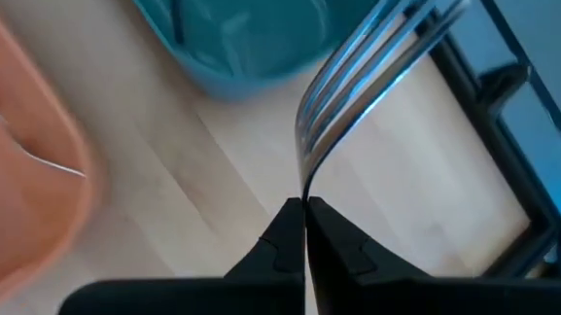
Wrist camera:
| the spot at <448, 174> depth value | 33.6 centimeters |
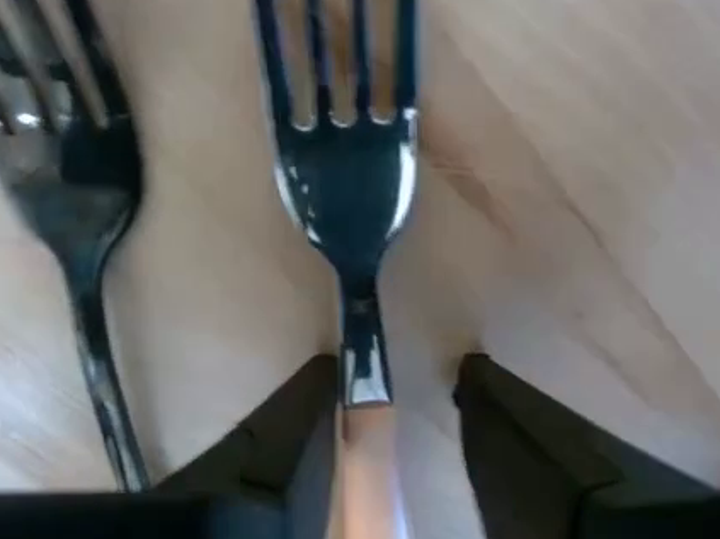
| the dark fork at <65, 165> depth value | 8.7 centimeters |
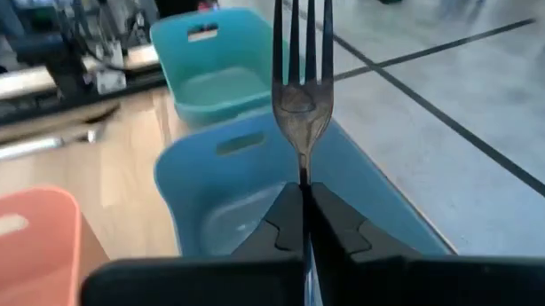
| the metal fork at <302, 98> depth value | 10.1 centimeters |
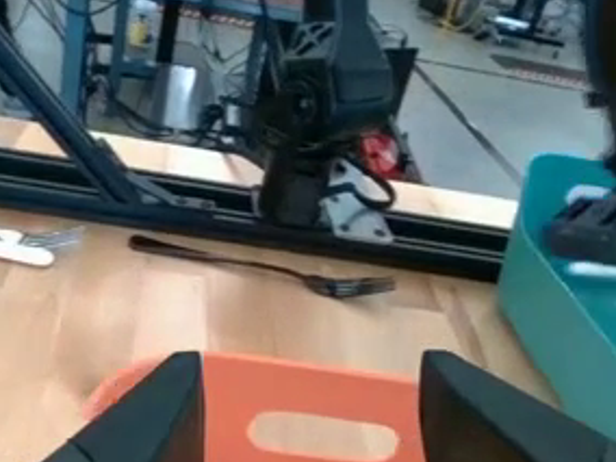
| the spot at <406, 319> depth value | 53.4 centimeters |
